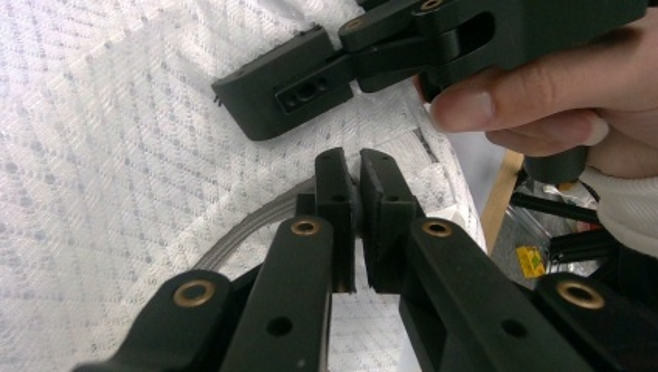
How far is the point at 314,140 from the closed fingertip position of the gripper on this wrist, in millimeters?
43

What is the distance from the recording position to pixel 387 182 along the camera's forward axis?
0.300 ft

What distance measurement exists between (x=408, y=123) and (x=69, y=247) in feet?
0.446

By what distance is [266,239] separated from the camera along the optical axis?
13.3 cm

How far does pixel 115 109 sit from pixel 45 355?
8.2 cm

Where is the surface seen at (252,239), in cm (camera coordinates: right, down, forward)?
(-3.0, 2.1, 13.1)

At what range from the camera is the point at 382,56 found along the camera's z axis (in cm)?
10.0

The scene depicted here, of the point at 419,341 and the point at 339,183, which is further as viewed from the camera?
the point at 339,183

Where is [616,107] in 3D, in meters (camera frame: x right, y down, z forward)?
(0.096, -0.026, 0.111)

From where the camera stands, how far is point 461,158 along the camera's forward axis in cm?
22.1

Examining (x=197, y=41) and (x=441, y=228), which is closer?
(x=441, y=228)

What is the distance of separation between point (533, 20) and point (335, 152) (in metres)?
0.068

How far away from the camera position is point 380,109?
147 millimetres

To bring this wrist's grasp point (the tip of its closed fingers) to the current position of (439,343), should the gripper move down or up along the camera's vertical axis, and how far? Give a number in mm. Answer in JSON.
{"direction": "down", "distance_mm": 30}

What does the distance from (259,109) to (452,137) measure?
15.5cm

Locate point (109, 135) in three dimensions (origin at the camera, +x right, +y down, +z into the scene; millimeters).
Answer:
(-78, -18, 118)

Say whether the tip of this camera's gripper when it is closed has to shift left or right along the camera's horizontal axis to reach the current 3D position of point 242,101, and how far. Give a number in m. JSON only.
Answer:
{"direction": "left", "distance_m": 0.037}

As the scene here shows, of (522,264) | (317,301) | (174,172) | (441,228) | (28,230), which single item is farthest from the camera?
(522,264)

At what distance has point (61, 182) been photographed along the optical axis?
0.109m

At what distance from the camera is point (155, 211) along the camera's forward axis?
0.125 m

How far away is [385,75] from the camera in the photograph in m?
0.107

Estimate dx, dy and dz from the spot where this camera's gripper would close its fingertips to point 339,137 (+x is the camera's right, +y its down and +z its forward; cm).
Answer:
(-0.6, -2.3, 3.5)

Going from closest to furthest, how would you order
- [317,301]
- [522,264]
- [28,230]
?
[317,301] → [28,230] → [522,264]

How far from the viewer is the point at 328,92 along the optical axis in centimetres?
10.8

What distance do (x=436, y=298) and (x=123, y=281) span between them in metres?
0.108

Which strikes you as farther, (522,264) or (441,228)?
(522,264)
